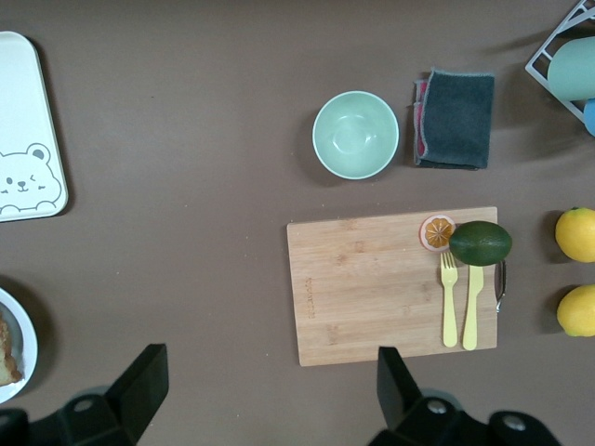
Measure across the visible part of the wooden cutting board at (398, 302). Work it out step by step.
Real span ≈ 23.7 cm
Edge pixels: (391, 214), (403, 356)
Span in pixels = √((403 - 391)² + (356 - 214)²) = 143 px
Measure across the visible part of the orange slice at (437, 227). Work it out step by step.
Real span ≈ 5.7 cm
Edge pixels: (430, 250), (442, 215)
Span in pixels = √((442 - 430)² + (250 - 215)²) = 37 px
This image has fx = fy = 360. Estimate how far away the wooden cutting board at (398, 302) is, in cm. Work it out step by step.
Depth = focal length · real span / span in pixels = 360 · 23.7 / 143 = 59.7 cm
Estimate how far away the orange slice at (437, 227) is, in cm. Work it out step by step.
Depth = focal length · real span / span in pixels = 360 · 5.7 / 37 = 55.5 cm
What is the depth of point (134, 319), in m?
0.589
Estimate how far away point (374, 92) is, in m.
0.540
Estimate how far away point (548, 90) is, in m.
0.537
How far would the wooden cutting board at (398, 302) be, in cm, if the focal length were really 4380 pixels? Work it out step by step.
Depth = focal length · real span / span in pixels = 4380 · 23.7 / 143 = 725.9 cm
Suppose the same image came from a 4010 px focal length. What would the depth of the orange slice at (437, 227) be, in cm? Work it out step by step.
Depth = focal length · real span / span in pixels = 4010 · 5.7 / 37 = 617.8 cm
